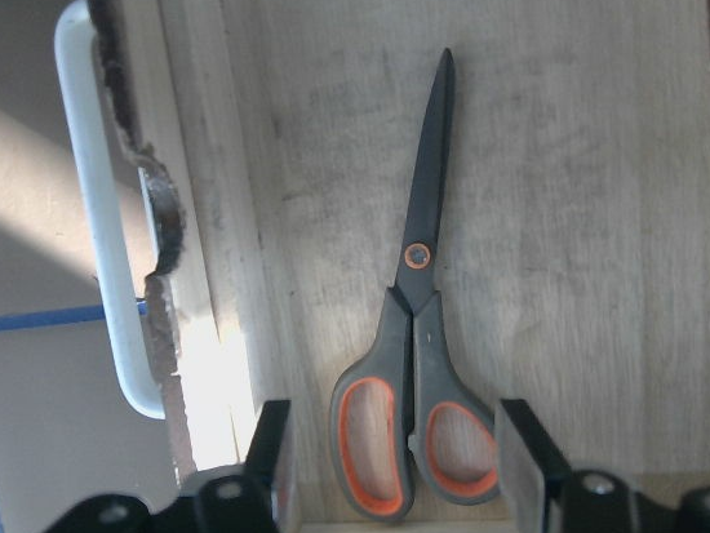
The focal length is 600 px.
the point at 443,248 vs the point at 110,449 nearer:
the point at 443,248
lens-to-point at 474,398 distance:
252 mm
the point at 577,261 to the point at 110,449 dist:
323 mm
